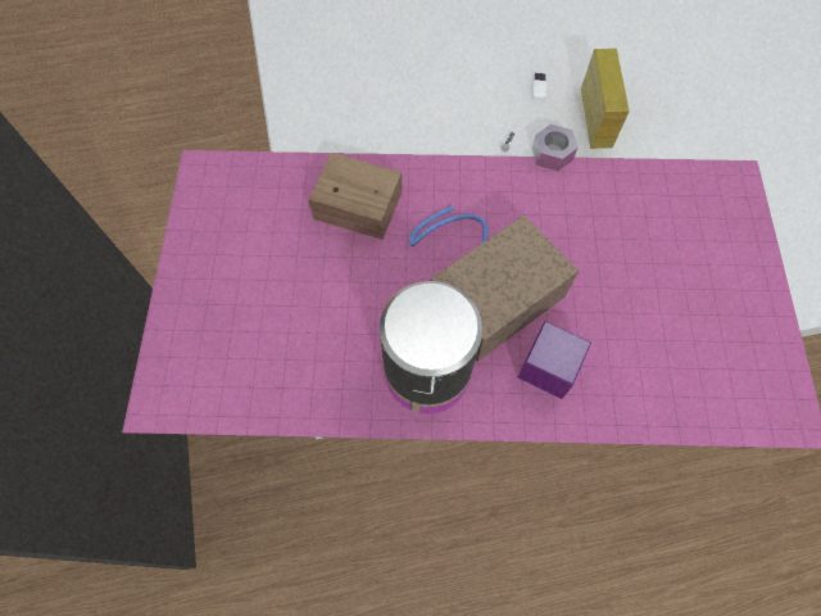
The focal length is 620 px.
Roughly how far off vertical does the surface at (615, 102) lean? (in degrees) About 90 deg.
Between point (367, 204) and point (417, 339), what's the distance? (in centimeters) About 19 cm.
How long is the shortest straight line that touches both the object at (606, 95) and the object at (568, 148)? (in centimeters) About 2 cm.
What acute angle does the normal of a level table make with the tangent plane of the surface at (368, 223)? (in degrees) About 1 deg.
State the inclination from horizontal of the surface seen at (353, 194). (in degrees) About 0 deg.
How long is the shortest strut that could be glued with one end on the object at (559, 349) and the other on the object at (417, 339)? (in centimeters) About 4 cm.
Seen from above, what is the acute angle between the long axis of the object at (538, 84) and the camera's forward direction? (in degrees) About 7 deg.
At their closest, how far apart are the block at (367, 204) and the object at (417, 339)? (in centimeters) About 10 cm.
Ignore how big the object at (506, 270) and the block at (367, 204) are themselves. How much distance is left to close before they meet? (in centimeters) About 8 cm.
